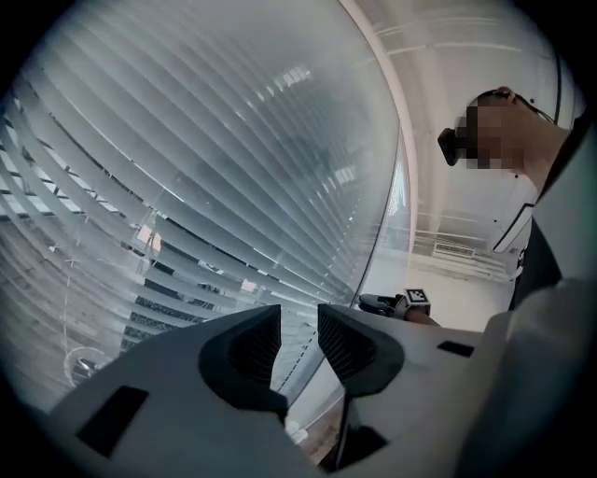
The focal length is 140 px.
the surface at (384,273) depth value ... 66.0cm.
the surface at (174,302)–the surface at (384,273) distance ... 80.6cm.
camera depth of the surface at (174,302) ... 10.7cm.
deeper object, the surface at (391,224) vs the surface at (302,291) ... The surface at (391,224).
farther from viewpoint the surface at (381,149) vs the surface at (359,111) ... The surface at (381,149).
